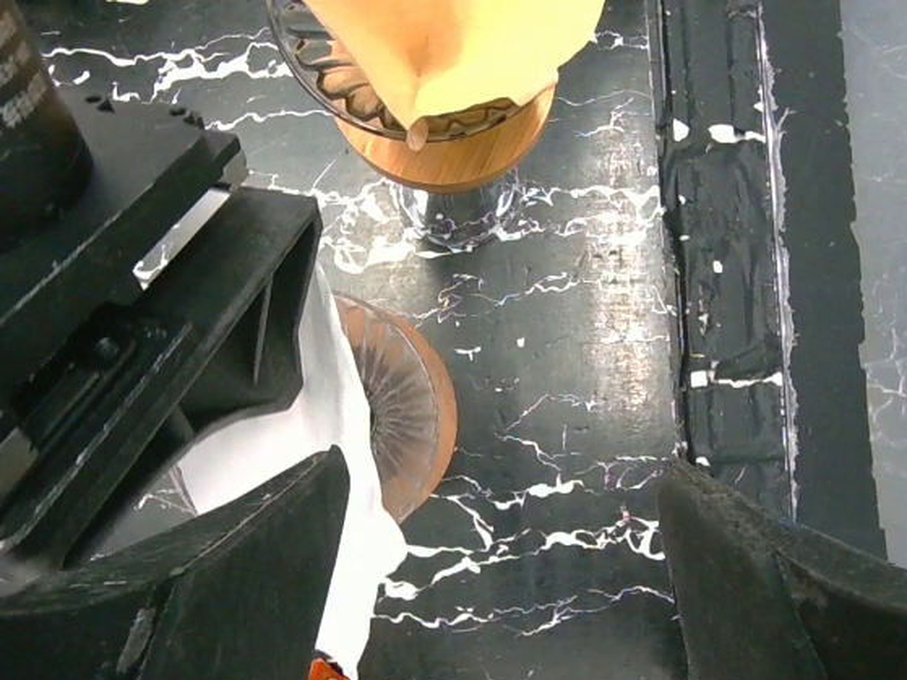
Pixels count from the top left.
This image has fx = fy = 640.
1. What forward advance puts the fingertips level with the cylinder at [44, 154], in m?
0.013 m.
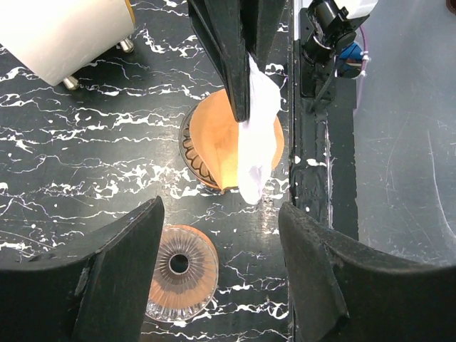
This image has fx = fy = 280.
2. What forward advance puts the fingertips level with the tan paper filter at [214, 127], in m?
0.171 m.
